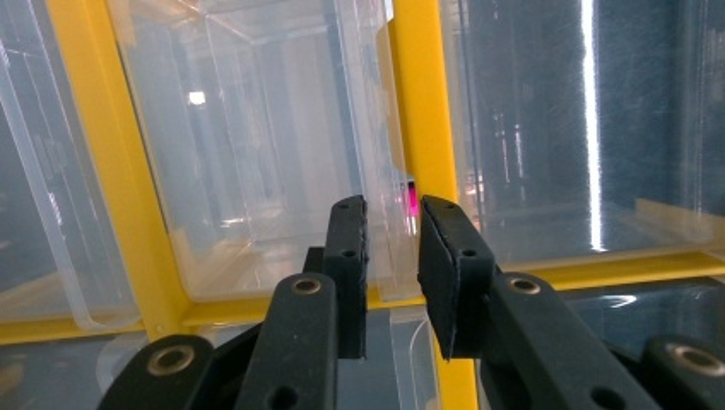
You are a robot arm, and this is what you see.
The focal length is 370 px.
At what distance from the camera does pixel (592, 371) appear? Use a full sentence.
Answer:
Looking through the camera, pixel (592, 371) is about 49 mm away.
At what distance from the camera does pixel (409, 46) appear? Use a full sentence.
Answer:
Looking through the camera, pixel (409, 46) is about 79 mm away.
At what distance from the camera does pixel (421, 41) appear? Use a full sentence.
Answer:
Looking through the camera, pixel (421, 41) is about 79 mm away.
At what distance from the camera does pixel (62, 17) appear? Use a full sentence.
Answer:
Looking through the camera, pixel (62, 17) is about 85 mm away.
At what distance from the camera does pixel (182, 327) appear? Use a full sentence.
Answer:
Looking through the camera, pixel (182, 327) is about 105 mm away.
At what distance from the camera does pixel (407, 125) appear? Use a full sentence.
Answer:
Looking through the camera, pixel (407, 125) is about 83 mm away.
